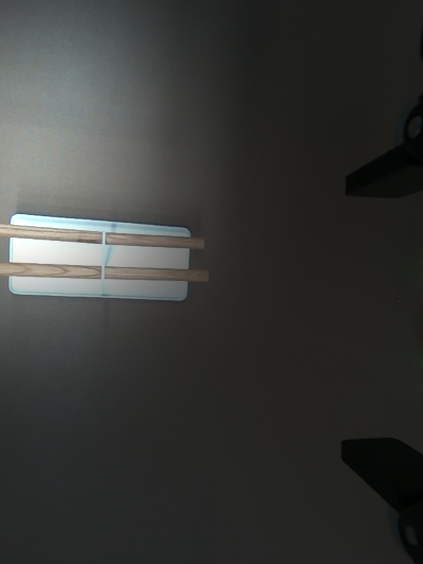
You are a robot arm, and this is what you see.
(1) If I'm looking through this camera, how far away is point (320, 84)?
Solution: 25.3 inches.
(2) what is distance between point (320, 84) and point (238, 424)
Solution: 21.5 inches.
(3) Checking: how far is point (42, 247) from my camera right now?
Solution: 21.9 inches.
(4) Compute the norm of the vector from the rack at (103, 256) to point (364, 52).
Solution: 20.5 inches.
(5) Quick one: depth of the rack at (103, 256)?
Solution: 22.5 inches.
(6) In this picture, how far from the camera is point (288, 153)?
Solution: 25.1 inches.
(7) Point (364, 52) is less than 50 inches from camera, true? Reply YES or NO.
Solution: YES.
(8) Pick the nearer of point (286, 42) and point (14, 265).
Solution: Point (14, 265).
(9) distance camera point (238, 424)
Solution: 25.1 inches.
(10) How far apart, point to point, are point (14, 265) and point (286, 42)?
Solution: 20.1 inches.
